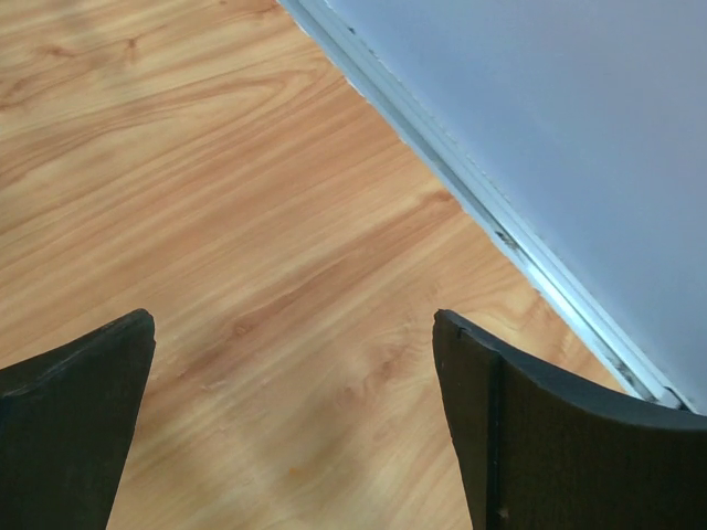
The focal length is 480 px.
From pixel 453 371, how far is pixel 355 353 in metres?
0.098

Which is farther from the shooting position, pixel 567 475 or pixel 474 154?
pixel 474 154

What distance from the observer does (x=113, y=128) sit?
0.233 m

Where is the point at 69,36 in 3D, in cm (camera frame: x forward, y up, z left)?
(24.6, 12.6, 15.7)

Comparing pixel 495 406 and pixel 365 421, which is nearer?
pixel 495 406

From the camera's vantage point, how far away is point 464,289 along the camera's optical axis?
0.259 metres

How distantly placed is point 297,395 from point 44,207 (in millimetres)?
145

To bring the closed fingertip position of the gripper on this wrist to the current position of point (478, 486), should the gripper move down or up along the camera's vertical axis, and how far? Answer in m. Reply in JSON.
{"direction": "down", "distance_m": 0.033}

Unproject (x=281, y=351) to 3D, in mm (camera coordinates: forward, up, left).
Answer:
(215, -40, 33)

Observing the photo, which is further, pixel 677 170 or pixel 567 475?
pixel 677 170

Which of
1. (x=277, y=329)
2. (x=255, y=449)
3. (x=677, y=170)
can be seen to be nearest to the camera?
(x=255, y=449)

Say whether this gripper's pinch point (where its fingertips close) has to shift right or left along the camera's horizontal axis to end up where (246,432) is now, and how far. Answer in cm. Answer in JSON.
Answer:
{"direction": "left", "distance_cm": 2.6}

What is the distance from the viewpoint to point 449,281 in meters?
0.258

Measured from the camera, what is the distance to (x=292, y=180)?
25.3 cm

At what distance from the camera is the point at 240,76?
271 mm

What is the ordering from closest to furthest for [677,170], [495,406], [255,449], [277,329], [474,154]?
[495,406] < [255,449] < [277,329] < [677,170] < [474,154]

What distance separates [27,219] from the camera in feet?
0.664

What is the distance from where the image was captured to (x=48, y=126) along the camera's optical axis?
22.3 cm

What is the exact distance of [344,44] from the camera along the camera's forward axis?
1.100 ft

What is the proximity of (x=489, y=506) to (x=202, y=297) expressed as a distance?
0.151 metres

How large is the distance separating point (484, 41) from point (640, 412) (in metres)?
0.284

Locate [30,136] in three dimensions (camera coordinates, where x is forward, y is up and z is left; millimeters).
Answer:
(218, 63, 158)

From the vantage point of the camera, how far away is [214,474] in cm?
18.7

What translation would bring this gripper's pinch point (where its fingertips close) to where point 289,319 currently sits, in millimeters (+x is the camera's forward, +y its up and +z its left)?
(75, -7, 11)

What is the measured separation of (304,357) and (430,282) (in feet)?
0.263

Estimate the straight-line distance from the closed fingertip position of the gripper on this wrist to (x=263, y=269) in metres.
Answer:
0.086

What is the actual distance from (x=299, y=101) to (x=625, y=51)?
17.3cm
